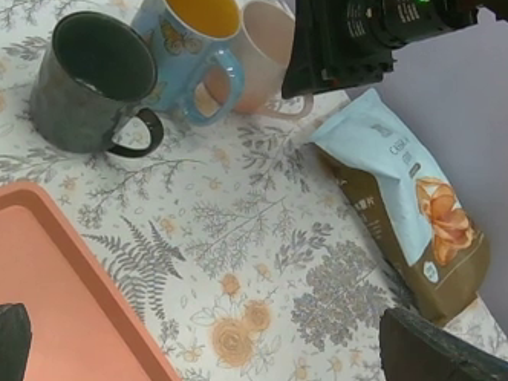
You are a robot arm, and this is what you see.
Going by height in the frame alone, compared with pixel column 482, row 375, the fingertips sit higher.
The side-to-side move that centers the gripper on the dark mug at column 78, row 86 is 9.9 cm to the left.
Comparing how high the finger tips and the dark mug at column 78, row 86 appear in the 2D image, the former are lower.
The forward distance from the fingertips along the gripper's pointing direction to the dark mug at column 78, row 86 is 30.5 cm.
